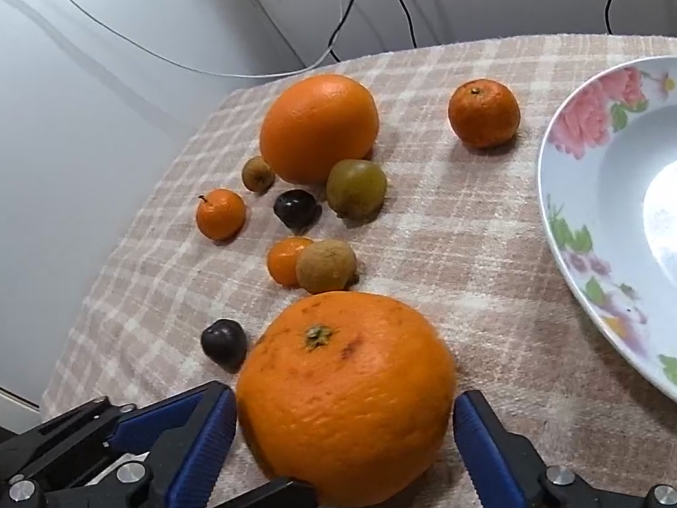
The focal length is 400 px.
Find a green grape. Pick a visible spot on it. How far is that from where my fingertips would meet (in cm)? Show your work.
Where the fingertips would meet: at (344, 401), depth ≈ 12.9 cm
Green grape: at (357, 186), depth ≈ 20.0 cm
Ahead = object depth - fingertip depth = 20.0 - 12.9 = 7.1 cm
Right of the fingertips ≈ 0.7 cm
Down from the fingertips ≈ -9.1 cm
Distance = √(ahead² + right² + down²) = √(7.1² + 0.7² + (-9.1)²) = 11.6 cm
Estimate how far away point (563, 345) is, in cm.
12.5
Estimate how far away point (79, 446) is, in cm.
12.4
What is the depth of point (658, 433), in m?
0.090
